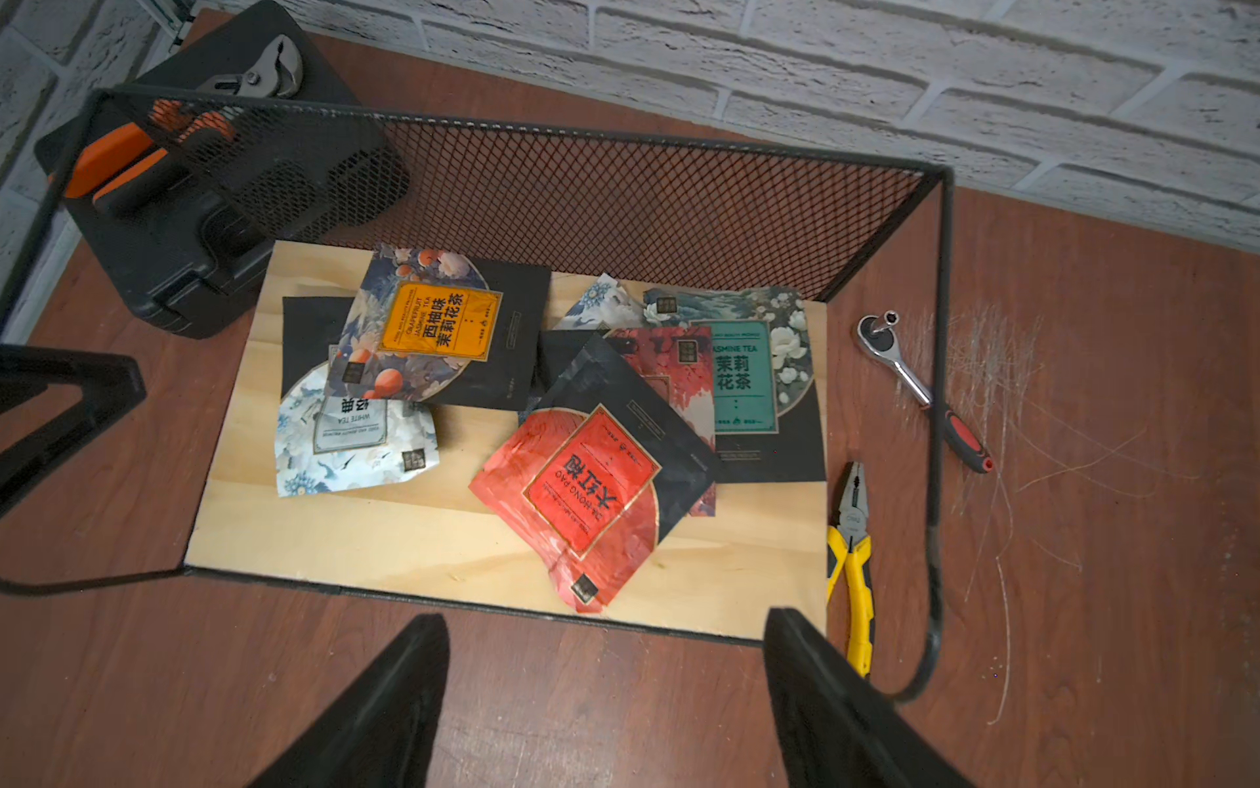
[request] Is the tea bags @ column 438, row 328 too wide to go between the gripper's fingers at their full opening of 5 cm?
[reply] Yes
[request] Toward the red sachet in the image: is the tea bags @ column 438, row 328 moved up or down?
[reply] Down
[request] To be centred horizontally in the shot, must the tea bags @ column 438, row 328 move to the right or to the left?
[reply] Right
